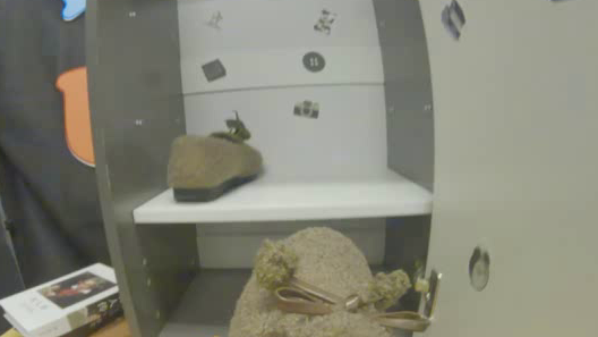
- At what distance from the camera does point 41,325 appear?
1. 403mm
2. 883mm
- 1.
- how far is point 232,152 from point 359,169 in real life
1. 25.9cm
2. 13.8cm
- 1.
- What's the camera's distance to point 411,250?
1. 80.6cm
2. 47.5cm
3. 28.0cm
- 2.
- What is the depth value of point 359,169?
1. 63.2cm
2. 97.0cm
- 1.
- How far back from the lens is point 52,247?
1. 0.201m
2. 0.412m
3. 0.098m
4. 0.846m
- 4.
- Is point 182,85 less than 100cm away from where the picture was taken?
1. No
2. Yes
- 2.
